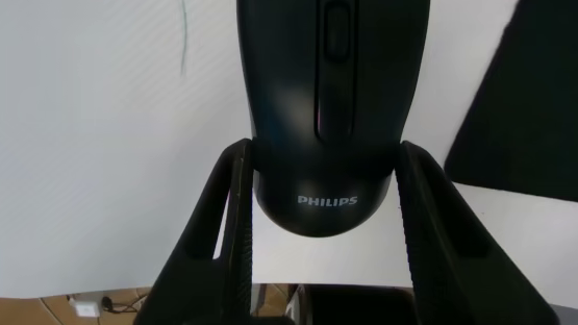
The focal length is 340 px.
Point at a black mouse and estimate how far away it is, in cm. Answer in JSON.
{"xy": [331, 31], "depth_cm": 9.5}
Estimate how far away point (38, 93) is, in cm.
21.8
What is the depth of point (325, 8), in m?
0.09
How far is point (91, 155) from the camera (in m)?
0.24
